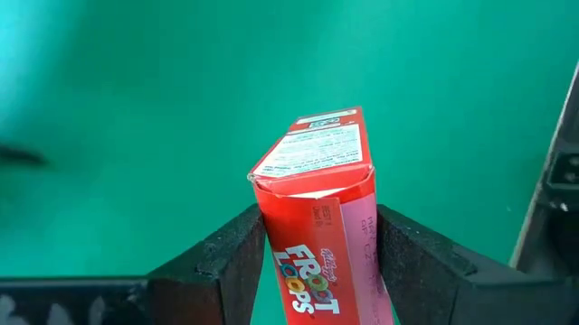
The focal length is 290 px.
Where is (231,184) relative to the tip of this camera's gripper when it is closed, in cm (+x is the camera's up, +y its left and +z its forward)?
(-0.2, 7.5, 20.3)

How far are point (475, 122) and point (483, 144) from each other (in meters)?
0.028

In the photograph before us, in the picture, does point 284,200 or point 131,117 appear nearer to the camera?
point 284,200

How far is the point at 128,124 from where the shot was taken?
308 mm

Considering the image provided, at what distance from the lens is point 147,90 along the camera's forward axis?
0.313 metres

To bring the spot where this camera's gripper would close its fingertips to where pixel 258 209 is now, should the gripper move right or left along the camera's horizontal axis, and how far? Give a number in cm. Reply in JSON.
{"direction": "left", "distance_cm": 2.1}

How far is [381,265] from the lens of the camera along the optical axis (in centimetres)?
9.5

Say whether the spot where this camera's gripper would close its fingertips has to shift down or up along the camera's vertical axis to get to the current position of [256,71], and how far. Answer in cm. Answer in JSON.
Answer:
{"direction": "up", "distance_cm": 12.3}

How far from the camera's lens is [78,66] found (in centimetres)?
30.8

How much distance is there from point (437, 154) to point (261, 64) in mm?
224

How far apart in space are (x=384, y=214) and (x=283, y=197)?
0.112ft

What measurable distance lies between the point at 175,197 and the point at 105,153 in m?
0.086

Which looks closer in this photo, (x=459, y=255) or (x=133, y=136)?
(x=459, y=255)

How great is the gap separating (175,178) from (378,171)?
0.220 metres

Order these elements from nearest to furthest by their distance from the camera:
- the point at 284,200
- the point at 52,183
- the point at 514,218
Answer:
the point at 284,200, the point at 52,183, the point at 514,218

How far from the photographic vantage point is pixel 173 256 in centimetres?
30.3

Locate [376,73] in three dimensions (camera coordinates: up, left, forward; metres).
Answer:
(0.106, -0.097, 0.336)

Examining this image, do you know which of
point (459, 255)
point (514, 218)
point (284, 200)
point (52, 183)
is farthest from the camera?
point (514, 218)

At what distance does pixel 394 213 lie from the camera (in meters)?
0.096

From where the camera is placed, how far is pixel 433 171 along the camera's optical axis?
1.091ft

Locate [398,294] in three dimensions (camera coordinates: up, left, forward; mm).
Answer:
(-38, -31, 84)

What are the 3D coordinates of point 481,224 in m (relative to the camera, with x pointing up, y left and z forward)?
(-0.068, -0.217, 0.333)

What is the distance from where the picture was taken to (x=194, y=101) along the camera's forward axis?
31.6 cm

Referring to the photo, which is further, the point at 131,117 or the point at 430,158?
the point at 430,158

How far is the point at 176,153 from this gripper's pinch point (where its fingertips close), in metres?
0.243

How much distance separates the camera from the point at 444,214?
330mm

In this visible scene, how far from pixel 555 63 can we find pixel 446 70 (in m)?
0.140
